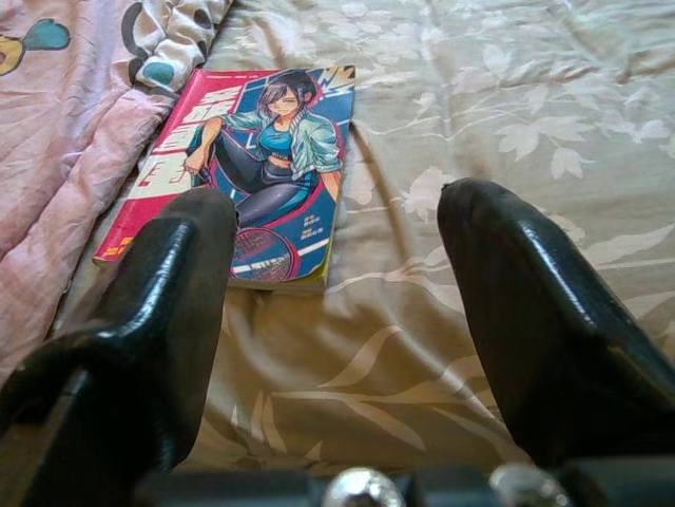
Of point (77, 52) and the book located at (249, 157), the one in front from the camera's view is the book located at (249, 157).
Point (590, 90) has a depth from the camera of three hundred forty-two millimetres.
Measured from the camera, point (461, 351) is two hundred forty millimetres away.
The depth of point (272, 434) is two hundred fifty-one millimetres.
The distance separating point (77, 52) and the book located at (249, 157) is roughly one hundred ninety-four millimetres.
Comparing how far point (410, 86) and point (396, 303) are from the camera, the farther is point (410, 86).
